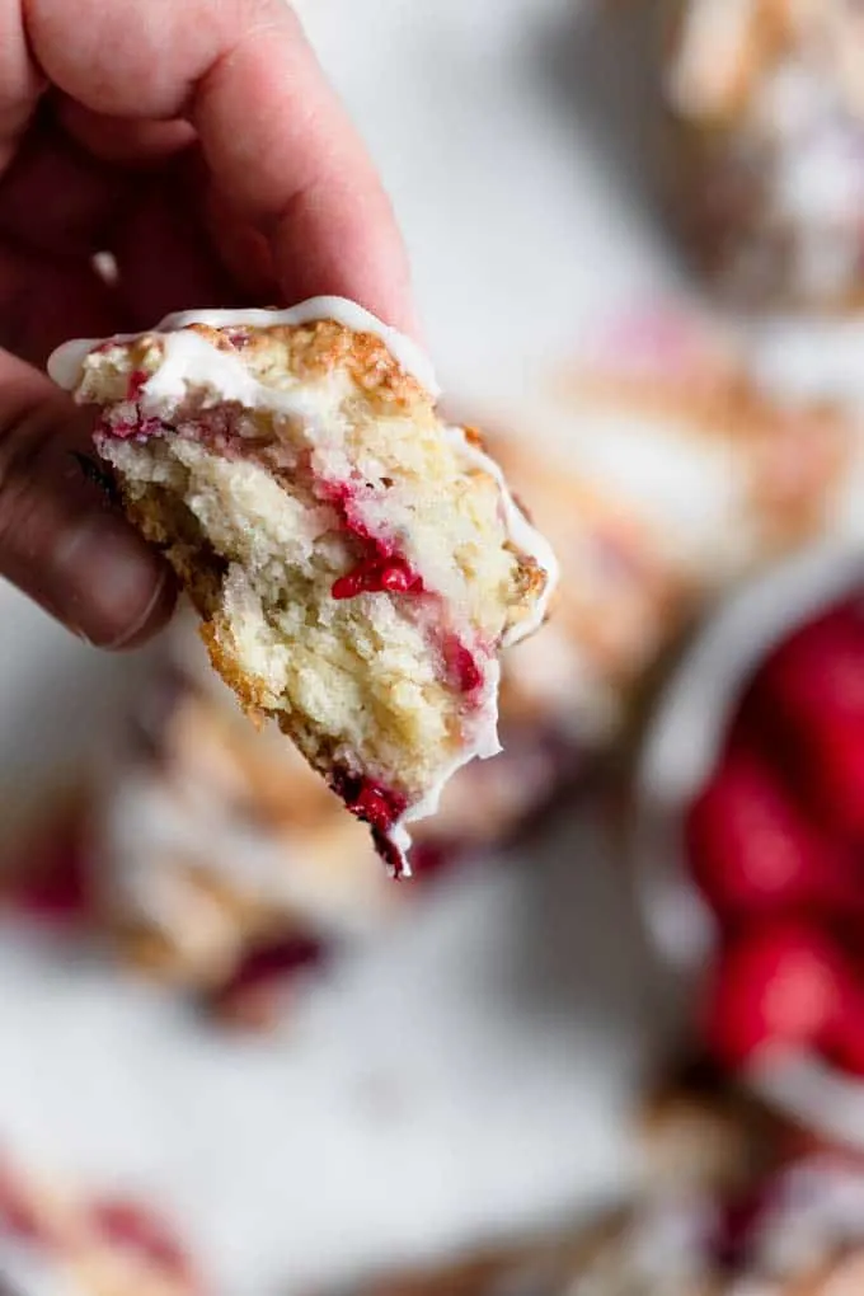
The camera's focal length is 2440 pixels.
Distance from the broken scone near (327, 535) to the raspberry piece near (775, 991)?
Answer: 14.3 centimeters
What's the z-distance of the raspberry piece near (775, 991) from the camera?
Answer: 34.8 centimeters
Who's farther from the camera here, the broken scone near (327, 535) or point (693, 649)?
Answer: Point (693, 649)
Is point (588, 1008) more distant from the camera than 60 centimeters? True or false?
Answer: False
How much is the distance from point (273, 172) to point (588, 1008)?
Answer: 16.5 centimeters
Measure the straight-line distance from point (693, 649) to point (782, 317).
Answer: 5.8 centimeters
